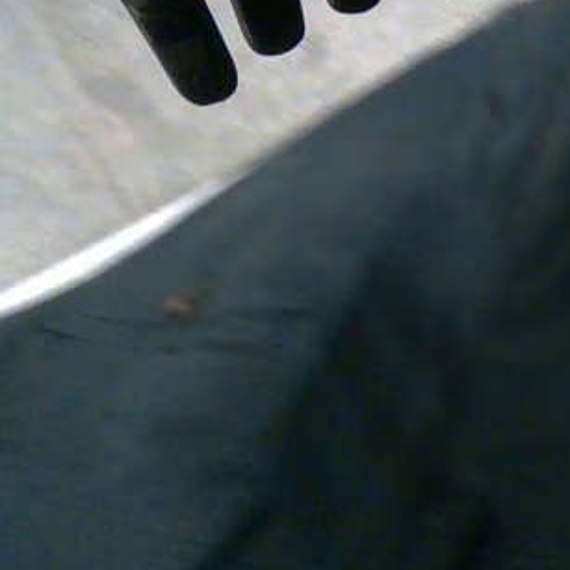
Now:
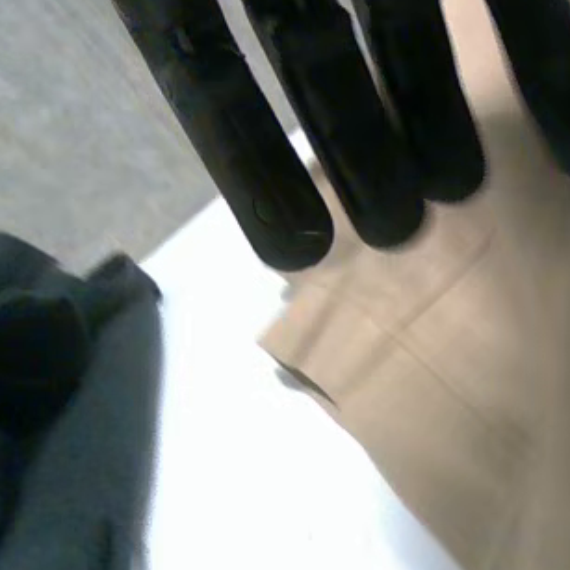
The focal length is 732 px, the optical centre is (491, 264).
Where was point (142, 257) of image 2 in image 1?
[22, 279]
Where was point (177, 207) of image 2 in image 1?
[75, 232]
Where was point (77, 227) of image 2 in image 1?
out of view
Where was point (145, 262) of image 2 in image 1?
[24, 288]
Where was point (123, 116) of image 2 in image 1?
[39, 127]
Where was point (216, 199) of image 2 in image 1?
[121, 235]
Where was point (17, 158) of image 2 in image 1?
out of view
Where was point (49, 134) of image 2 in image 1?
out of view
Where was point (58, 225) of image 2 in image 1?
out of view
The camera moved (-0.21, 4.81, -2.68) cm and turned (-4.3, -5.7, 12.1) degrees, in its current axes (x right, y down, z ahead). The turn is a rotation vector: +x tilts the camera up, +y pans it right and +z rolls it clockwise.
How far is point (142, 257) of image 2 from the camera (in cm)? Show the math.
Same point in image 1: (22, 279)
Lens distortion: too large to triangulate
Depth: about 66.4 cm
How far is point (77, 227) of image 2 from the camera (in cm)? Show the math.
Same point in image 1: out of view, so can't triangulate
Depth: about 63.1 cm
